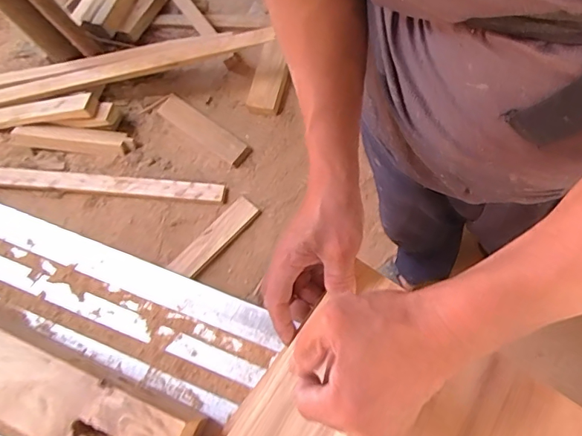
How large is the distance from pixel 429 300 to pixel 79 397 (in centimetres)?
30.4

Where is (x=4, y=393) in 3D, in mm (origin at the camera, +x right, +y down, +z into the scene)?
(-234, 144, 437)

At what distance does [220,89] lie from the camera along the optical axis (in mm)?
1549

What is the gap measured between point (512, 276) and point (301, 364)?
0.499 ft

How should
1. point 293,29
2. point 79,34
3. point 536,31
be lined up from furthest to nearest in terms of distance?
point 79,34 > point 293,29 > point 536,31

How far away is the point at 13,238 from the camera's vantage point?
545mm

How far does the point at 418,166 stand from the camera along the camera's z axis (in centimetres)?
50.3

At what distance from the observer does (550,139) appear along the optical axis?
280mm

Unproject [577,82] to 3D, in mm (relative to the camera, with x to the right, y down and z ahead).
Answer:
(166, -79, 243)

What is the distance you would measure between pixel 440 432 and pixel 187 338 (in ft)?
0.829

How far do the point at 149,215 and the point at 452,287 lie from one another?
4.214 ft

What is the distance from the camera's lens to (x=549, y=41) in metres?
0.244

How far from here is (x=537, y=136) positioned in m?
0.282

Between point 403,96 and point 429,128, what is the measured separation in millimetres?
37

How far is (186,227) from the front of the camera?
1.431 meters

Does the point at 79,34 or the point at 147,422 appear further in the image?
the point at 79,34

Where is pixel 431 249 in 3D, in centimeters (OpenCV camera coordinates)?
(35.2, 7.7, 111.8)

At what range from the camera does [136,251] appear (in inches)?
56.23

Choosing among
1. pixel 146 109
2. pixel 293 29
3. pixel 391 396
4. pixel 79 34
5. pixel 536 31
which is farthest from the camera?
pixel 146 109

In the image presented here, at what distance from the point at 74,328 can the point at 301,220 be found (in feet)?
0.886

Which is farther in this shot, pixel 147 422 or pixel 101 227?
pixel 101 227

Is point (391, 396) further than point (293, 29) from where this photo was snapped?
No

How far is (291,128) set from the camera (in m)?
1.481
